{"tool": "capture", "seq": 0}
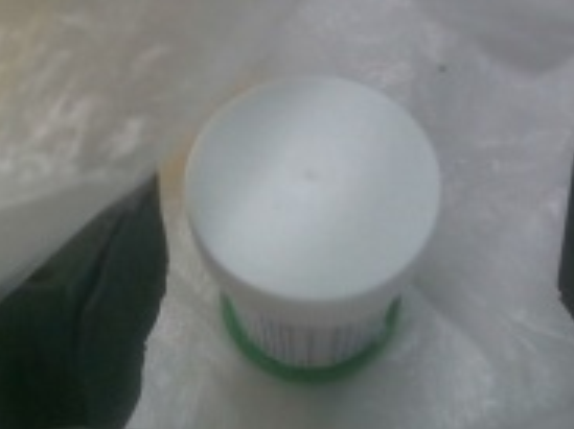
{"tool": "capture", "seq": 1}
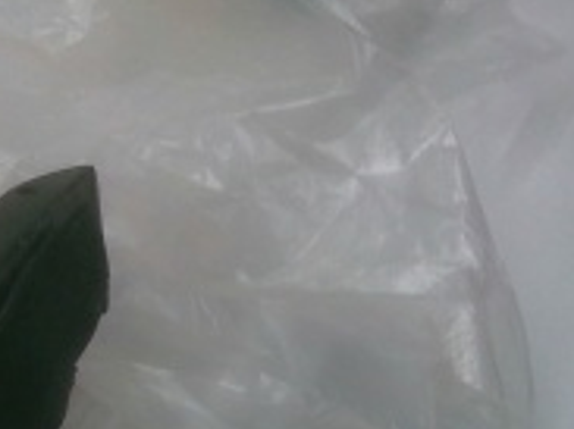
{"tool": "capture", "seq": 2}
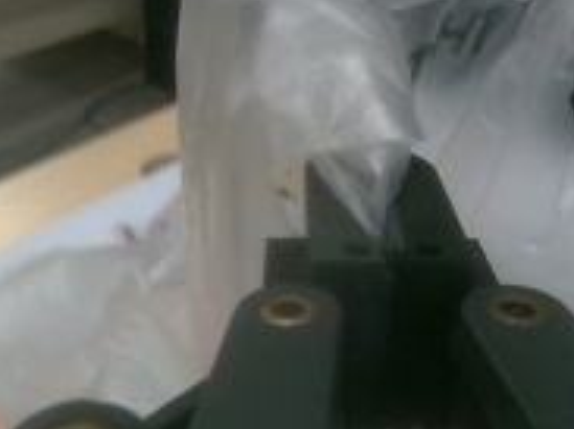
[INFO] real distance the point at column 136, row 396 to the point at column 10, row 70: 193.5 cm
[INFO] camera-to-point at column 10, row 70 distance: 206.7 cm
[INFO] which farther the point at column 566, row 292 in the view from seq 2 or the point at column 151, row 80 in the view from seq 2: the point at column 151, row 80 in the view from seq 2
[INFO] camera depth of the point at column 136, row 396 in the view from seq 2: 37.4 cm
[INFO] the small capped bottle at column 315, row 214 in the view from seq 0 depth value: 10.7 cm
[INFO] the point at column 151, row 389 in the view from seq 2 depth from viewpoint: 37.8 cm
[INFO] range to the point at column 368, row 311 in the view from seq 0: 10.7 cm
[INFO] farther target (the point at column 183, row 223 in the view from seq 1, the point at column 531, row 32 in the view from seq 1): the point at column 531, row 32 in the view from seq 1
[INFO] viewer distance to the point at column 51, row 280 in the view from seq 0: 7.4 cm
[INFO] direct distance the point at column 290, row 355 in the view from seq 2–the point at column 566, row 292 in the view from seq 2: 43.8 cm
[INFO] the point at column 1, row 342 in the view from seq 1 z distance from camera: 6.9 cm
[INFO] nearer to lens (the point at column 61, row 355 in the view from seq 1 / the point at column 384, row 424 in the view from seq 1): the point at column 61, row 355 in the view from seq 1
